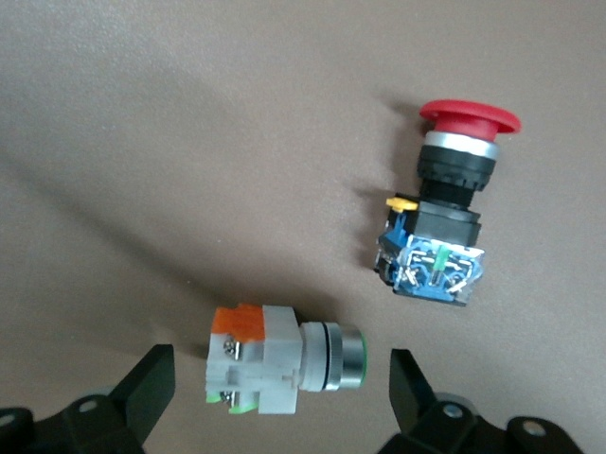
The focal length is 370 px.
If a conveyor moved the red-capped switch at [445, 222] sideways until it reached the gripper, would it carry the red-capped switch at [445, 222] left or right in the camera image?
Left.
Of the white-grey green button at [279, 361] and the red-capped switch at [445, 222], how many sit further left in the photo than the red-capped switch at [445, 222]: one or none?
One.
